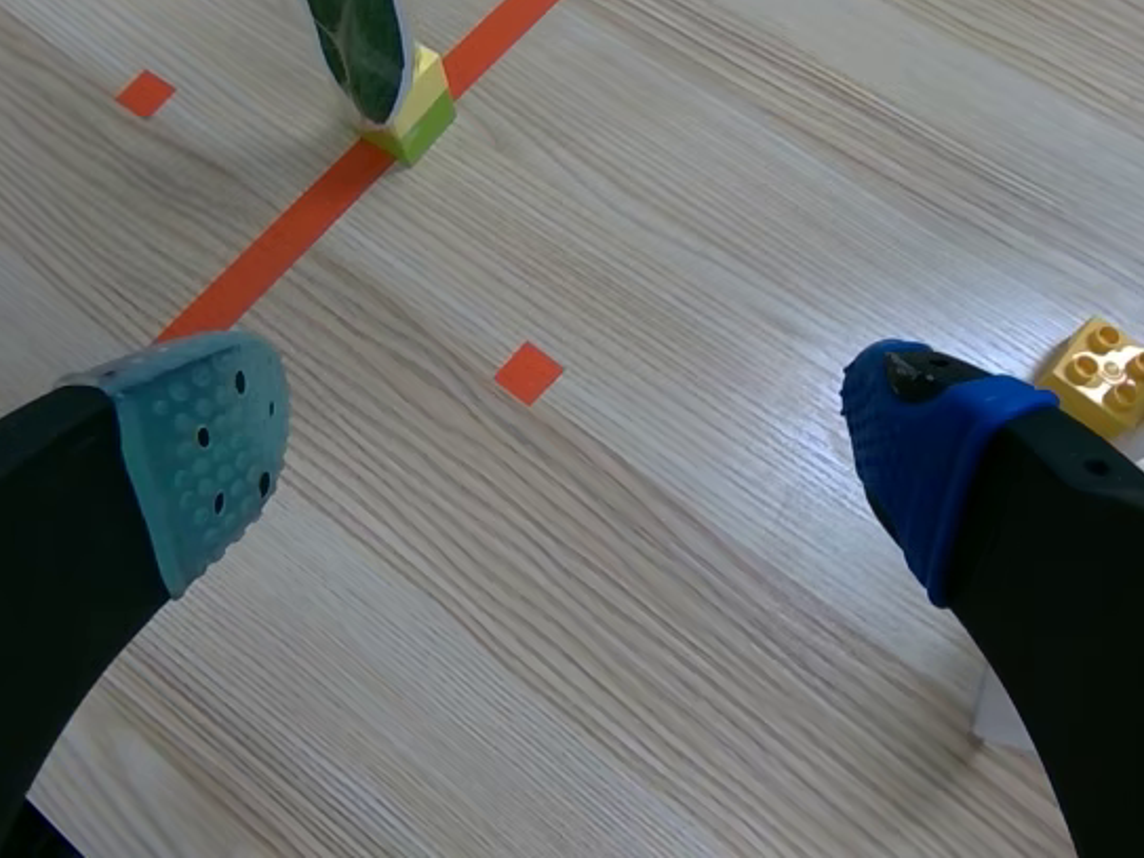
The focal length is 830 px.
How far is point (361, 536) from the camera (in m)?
0.293
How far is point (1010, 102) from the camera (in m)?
0.367
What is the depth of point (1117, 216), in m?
0.346
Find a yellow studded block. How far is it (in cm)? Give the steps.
Location: (426, 114)
Edges: (391, 153), (443, 71)
Size in pixels = sqrt((443 - 391)^2 + (153 - 71)^2) = 97 px
Physical size ≈ 4.0 cm
Depth = focal length * physical size / size in pixels = 830 * 4.0 / 97 = 34.2 cm
